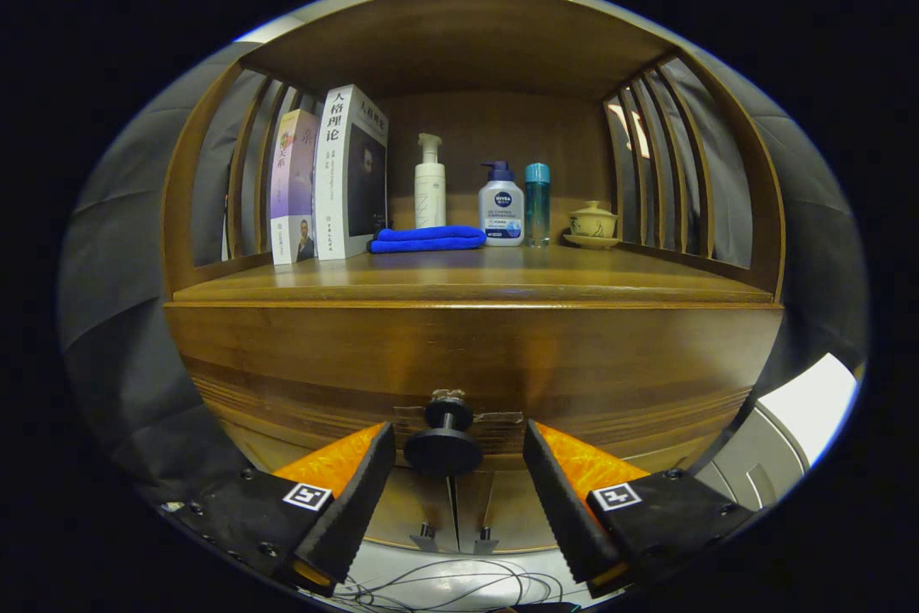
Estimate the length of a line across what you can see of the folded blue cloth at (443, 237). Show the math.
Real size ≈ 13.4 cm
Endpoints: (371, 241), (486, 236)
Size in pixels = sqrt((486 - 371)^2 + (241 - 236)^2) = 115 px
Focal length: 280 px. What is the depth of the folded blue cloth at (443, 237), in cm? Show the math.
Distance = focal length * real size / size in pixels = 280 * 13.4 / 115 = 32.6 cm
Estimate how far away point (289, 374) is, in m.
0.155
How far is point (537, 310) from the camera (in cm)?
13.1
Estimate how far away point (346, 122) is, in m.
0.215
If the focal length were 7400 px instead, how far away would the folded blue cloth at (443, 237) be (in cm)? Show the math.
Distance = focal length * real size / size in pixels = 7400 * 13.4 / 115 = 862.3 cm
